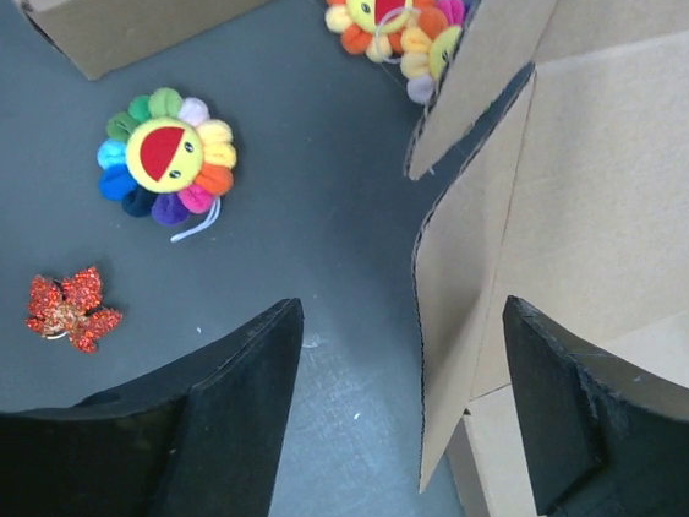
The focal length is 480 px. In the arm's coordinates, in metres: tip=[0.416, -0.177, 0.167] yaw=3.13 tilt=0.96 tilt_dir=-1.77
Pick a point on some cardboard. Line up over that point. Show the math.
Cardboard: at (110, 10)
Going straight down, the gripper lands at: (341, 296)
Offset right in the picture ≈ -0.115 m
Offset up in the picture ≈ 0.134 m
Picture right, in the arm's axes = (cos(yaw), sin(yaw)) = (cos(3.13), sin(3.13)) = (-1.000, 0.012)
Picture up, in the arm's axes = (-sin(yaw), cos(yaw)) = (-0.012, -1.000)
Move = offset right * picture right + offset up * picture up = -0.115 * (-1.000, 0.012) + 0.134 * (-0.012, -1.000) = (0.113, -0.135) m
New position = tip + move = (0.416, -0.177) + (0.113, -0.135) = (0.529, -0.312) m
Length of the move = sqrt(0.113^2 + (-0.135)^2) = 0.176 m
Lined up before the move (within 0.02 m)? 0.176 >= 0.02, so no
